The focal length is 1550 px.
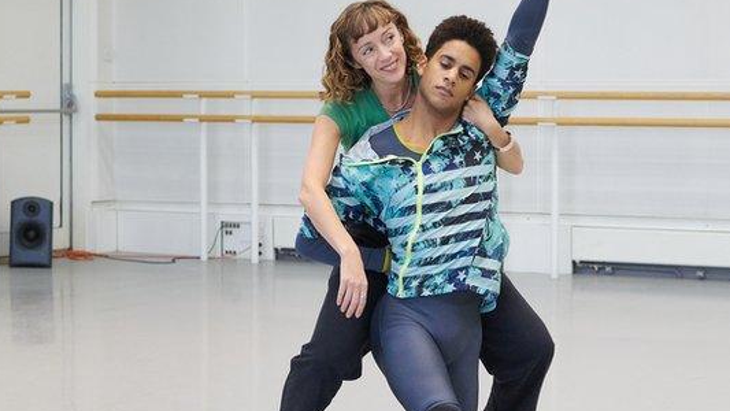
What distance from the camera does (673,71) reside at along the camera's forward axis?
824 cm

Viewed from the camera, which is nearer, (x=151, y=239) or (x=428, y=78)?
(x=428, y=78)

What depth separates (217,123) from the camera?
9615mm

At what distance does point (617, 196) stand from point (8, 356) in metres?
3.90

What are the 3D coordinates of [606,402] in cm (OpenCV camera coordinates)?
(74, 60, 472)

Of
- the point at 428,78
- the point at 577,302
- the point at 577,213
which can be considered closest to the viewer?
the point at 428,78

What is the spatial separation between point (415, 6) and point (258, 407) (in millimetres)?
4581

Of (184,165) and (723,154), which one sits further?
(184,165)

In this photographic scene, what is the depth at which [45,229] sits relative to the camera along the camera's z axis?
8758 millimetres

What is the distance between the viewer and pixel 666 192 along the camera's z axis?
830cm

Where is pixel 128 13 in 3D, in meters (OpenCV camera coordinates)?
(-1.48, -1.20, 9.80)

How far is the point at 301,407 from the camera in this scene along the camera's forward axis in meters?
3.54

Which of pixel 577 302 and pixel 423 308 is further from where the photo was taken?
pixel 577 302

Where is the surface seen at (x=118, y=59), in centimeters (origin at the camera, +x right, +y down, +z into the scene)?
(-155, -92, 985)

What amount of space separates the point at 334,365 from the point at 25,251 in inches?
220

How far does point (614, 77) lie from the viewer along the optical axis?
838 cm

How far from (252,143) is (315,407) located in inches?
220

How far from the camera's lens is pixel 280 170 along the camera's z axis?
9.42 m

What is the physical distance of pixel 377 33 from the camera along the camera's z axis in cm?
344

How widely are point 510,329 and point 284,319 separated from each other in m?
3.12

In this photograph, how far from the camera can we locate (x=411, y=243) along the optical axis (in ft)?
11.2

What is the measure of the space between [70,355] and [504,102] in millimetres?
2749

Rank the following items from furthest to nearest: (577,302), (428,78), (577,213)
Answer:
(577,213)
(577,302)
(428,78)
